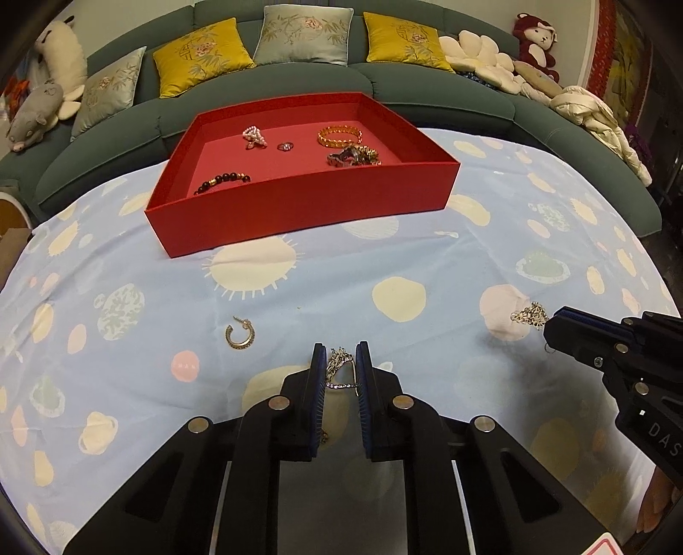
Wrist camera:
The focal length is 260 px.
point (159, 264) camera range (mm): 172
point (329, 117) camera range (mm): 331
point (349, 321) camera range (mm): 153
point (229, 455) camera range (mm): 65
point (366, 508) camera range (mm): 92
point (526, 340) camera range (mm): 146
